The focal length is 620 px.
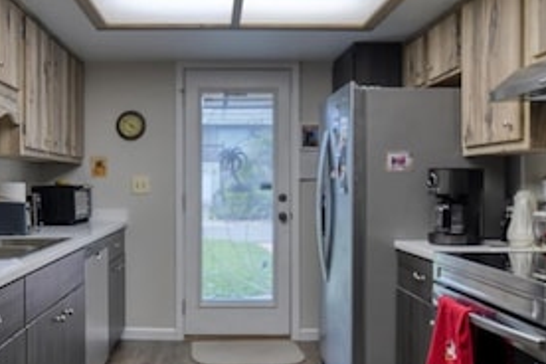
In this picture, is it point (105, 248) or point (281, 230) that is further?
point (281, 230)

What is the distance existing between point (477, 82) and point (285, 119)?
183 cm

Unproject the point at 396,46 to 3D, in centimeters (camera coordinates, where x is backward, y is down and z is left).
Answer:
(-407, -84, -74)

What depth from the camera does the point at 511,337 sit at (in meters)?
1.85

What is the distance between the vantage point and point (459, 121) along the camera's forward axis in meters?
3.24

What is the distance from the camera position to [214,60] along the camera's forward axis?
4536mm

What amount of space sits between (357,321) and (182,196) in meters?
1.88

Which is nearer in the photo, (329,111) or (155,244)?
(329,111)

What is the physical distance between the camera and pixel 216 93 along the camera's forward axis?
15.2 feet

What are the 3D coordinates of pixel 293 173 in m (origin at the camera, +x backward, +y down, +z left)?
(-4.66, -0.06, -0.13)

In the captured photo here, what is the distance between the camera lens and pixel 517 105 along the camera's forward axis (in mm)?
2721

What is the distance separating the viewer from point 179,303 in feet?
14.9

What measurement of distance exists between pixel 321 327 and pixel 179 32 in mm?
1985

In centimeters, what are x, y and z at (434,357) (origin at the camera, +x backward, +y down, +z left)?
(-231, 64, -57)

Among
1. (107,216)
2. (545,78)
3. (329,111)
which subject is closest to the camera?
(545,78)

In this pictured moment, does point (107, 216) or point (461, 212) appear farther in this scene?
point (107, 216)

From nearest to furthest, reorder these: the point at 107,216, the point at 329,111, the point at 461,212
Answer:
the point at 461,212 < the point at 329,111 < the point at 107,216

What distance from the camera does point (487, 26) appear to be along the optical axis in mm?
2991

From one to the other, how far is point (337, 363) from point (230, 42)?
2039mm

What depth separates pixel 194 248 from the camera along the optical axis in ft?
15.0

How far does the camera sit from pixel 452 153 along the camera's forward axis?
10.6ft

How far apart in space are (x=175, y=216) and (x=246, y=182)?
59cm

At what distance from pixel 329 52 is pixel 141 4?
1635 millimetres
